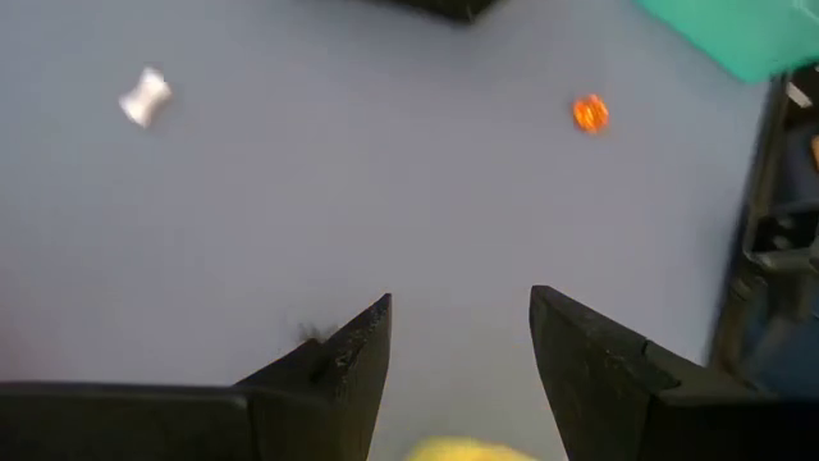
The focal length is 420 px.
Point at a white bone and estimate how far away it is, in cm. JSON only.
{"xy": [141, 101], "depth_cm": 19.7}
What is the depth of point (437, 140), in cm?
25.0
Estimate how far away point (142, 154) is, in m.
0.195
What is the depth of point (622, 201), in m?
0.288
